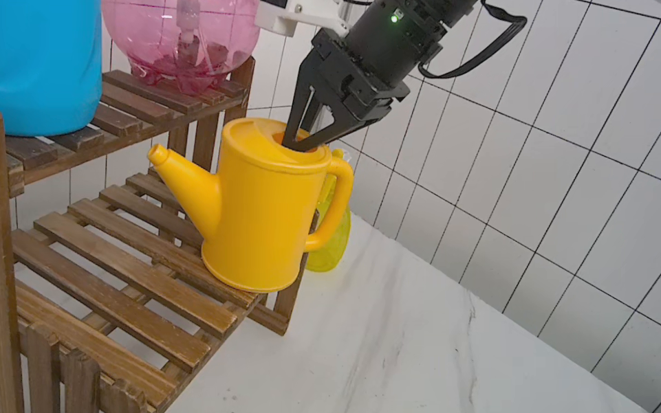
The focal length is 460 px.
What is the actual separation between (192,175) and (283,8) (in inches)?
5.33

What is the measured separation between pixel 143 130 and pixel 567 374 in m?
0.646

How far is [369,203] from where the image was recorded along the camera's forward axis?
94.1cm

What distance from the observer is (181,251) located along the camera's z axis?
0.395 meters

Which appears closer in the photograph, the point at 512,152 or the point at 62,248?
the point at 62,248

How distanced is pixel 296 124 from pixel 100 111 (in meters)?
0.145

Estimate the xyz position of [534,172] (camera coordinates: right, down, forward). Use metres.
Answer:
(0.297, -0.049, 0.767)

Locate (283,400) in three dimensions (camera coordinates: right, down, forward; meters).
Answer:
(-0.053, 0.192, 0.493)

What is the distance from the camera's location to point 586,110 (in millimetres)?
717

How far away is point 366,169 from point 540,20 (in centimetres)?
35.5

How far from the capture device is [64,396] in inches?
11.38

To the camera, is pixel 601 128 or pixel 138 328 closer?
pixel 138 328

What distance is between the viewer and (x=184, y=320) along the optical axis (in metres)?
0.404

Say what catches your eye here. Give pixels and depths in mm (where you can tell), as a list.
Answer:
- shelf rack (110, 277)
- yellow watering can (257, 211): 346 mm

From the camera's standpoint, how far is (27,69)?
9.56 inches

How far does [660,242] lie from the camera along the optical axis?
70.3 cm

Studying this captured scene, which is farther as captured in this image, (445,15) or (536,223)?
(536,223)

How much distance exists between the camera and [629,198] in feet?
2.334
